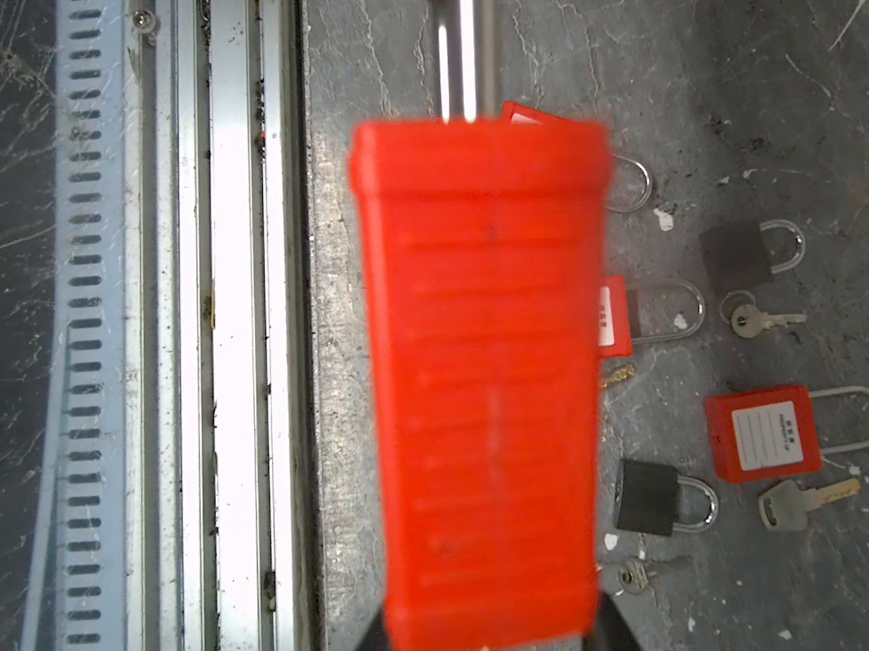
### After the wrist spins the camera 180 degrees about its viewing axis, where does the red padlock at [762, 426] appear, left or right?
left

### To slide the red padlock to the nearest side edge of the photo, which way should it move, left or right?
right

